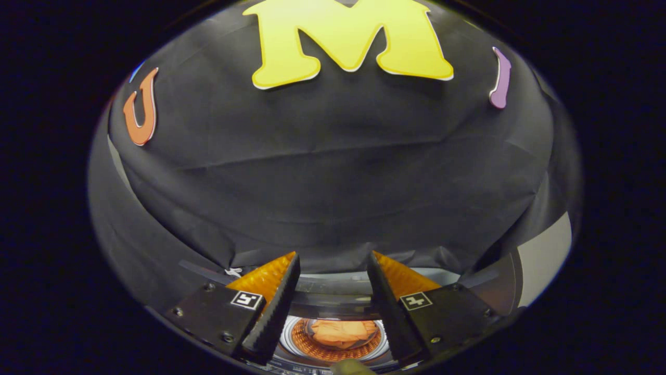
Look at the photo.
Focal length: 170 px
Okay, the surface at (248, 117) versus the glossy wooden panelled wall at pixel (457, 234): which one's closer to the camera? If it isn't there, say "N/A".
N/A

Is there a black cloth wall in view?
yes

